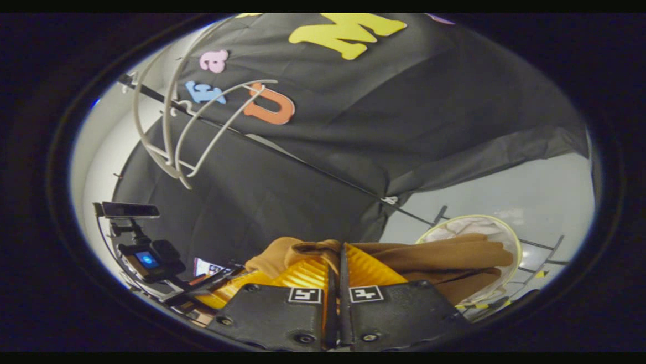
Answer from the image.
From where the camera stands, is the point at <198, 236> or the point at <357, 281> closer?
The point at <357, 281> is nearer the lens.
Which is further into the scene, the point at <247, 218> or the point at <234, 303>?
The point at <247, 218> is the more distant one.
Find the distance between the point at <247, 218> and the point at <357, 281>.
That's roughly 125 cm.
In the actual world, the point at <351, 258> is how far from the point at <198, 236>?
My estimate is 132 cm.
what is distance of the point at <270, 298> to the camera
The camera is 6 cm from the point at <270, 298>.
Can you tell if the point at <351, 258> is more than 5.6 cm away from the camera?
yes
